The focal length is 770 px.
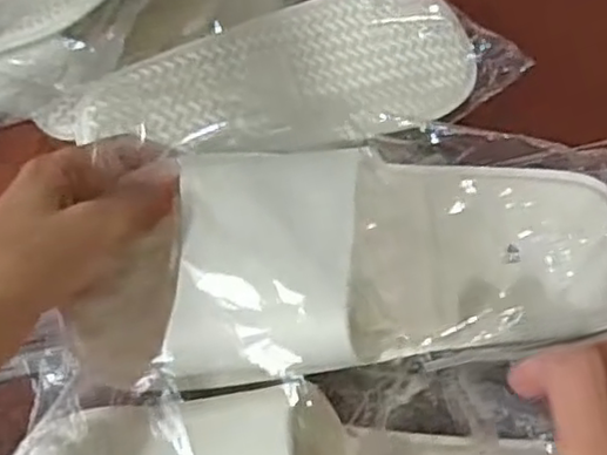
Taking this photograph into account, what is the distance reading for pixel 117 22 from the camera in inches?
16.37

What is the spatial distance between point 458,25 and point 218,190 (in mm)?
211

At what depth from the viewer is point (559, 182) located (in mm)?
380

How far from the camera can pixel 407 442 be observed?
35.0cm

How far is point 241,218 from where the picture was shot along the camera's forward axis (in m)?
0.340

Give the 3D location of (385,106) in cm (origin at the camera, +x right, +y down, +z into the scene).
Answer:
(4.7, -6.9, 42.8)

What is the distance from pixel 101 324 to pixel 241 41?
178 mm

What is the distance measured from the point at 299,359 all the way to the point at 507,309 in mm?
110

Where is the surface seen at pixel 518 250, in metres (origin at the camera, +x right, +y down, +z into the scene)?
(0.105, 0.011, 0.367)

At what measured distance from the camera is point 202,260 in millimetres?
336

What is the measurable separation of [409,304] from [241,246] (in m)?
0.083

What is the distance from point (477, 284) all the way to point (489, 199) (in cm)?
4.5

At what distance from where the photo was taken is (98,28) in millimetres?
412

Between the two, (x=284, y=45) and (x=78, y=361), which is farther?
(x=284, y=45)

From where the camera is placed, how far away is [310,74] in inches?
17.20

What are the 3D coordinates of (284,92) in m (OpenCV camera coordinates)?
(-0.009, -0.076, 0.431)

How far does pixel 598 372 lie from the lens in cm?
26.7

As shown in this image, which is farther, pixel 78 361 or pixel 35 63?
pixel 35 63

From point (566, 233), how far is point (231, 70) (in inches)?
8.05

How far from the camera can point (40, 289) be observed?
316mm
